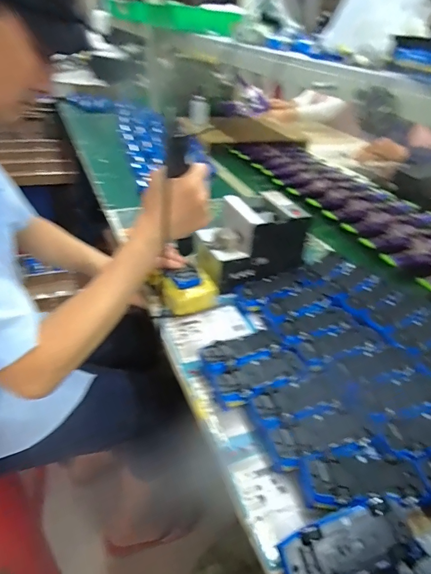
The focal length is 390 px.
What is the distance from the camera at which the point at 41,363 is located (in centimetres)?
47.6

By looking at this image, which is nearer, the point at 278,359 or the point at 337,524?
the point at 337,524

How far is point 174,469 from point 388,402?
2.649ft

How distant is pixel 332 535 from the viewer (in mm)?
367

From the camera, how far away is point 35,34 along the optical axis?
0.512 meters

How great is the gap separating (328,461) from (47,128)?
7.897ft

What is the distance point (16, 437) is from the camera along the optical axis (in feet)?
2.087

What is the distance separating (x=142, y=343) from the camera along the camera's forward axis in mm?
1004

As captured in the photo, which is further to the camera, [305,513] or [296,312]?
[296,312]

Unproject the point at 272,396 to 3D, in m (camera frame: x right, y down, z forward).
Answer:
(0.075, 0.143, 0.505)

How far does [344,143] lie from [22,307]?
156.4cm

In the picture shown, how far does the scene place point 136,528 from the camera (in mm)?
1055

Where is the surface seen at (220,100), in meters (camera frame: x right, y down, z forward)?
(0.026, -0.922, 1.912)

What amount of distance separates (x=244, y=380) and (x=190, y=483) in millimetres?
726

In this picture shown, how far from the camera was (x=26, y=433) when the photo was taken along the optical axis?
0.644 m

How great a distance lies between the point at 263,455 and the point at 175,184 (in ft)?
1.205

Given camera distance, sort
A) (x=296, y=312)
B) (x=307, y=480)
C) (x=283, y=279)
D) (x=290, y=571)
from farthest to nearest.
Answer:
(x=283, y=279)
(x=296, y=312)
(x=307, y=480)
(x=290, y=571)

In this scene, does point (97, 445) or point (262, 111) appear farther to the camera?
point (262, 111)

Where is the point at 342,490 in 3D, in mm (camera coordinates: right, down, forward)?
(132, 212, 403)

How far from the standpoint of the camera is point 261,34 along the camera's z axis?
3.819 feet

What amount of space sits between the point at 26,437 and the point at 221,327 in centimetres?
37.4

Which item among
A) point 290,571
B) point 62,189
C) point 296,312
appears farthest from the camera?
point 62,189

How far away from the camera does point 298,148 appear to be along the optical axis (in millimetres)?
1468
